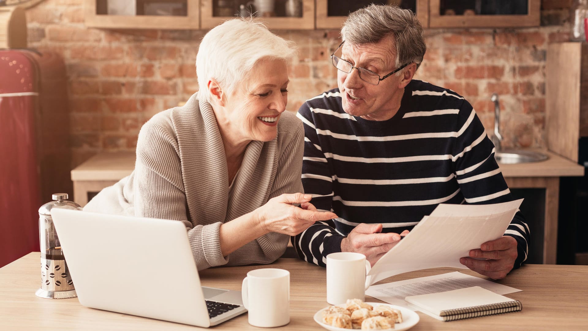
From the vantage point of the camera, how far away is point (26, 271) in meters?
1.45

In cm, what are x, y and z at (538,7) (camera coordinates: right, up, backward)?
(120, 77, -285)

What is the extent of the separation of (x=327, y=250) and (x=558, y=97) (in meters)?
1.98

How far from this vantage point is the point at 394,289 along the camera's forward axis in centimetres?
129

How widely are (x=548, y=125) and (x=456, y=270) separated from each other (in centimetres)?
195

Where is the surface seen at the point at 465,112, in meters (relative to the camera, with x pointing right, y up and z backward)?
(0.53, 0.16, -1.80)

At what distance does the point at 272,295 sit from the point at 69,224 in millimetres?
427

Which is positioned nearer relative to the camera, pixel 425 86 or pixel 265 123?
pixel 265 123

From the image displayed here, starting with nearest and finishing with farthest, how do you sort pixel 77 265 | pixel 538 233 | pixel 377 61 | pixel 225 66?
pixel 77 265 < pixel 225 66 < pixel 377 61 < pixel 538 233

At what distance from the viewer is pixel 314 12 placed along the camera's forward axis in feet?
9.36

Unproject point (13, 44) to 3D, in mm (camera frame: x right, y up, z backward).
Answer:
(-1360, 586, -2824)

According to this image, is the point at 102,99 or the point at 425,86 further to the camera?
the point at 102,99

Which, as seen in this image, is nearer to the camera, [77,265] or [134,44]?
[77,265]

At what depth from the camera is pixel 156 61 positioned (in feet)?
10.2

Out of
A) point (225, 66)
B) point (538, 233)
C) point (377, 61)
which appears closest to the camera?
point (225, 66)

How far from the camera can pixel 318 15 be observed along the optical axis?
9.35 feet

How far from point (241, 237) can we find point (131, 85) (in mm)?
2024

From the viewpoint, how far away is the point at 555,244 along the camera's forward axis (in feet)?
8.70

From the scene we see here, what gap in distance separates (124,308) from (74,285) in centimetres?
13

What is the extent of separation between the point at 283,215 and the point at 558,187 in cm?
180

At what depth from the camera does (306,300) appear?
4.04 ft

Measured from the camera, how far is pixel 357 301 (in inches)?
43.4

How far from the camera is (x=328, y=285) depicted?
3.96 feet
